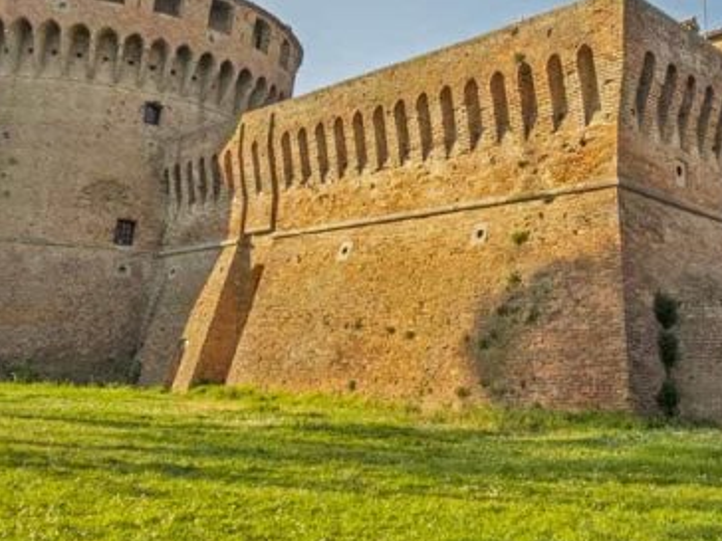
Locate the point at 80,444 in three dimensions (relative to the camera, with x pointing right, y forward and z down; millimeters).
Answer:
(-3923, 13151, 2475)

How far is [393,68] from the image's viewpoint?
22.5 m

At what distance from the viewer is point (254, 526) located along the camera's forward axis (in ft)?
24.7

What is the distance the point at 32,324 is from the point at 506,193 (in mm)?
18402

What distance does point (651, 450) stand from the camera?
1171 centimetres

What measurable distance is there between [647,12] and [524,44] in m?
2.97

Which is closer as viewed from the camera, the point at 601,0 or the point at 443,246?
the point at 601,0

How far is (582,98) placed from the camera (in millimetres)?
17792

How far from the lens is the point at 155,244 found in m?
32.6

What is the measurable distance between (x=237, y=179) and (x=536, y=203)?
1299 centimetres

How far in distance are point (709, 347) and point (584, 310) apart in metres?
2.68

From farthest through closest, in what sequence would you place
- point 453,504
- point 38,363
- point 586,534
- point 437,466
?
point 38,363 > point 437,466 > point 453,504 > point 586,534

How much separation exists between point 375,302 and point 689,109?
931 centimetres

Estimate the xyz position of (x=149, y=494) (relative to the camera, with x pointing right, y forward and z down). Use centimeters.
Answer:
(-205, 912, 224)

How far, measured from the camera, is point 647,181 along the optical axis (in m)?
17.6

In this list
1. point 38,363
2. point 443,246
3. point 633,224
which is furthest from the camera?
point 38,363

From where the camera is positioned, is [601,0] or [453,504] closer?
[453,504]

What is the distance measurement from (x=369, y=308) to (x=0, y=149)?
55.0 feet

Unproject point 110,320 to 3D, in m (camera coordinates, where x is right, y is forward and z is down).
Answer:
(-8.52, 31.36, 1.63)

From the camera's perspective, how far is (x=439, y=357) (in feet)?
62.7

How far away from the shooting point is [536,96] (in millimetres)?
18803

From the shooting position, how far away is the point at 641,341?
16.2m

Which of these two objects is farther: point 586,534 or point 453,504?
point 453,504
